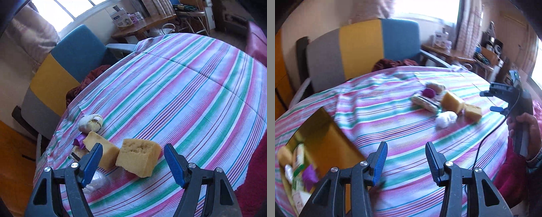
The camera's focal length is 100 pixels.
> Guess how far the gold tray seen at <325, 143> is from the lens. In cm, please. Spell it out.
Twenty-one centimetres
> Guess how far the point at <400, 33> is from the lens. In cm, please. Spell it out.
Seventy centimetres
> Guess how far the point at <396, 176> is from the lens. In cm, please. Spell it out.
Eighteen centimetres
> Guess how far the point at <441, 71> is from the lens. In cm, please. Spell it out.
Fifty-four centimetres
> Guess how far the point at <403, 106> is from the lens. In cm, please. Spell it out.
Thirty-two centimetres
> Guess how far the point at <445, 82> is from the lens. In cm, please. Spell it out.
Forty-five centimetres
> ok so the point at <348, 165> and the point at <391, 30>, which one is further away from the camera in this shot
The point at <391, 30>
> dist the point at <391, 30> to the gold tray seen at <325, 143>? In cm, please. Spell it out.
Ninety-five centimetres
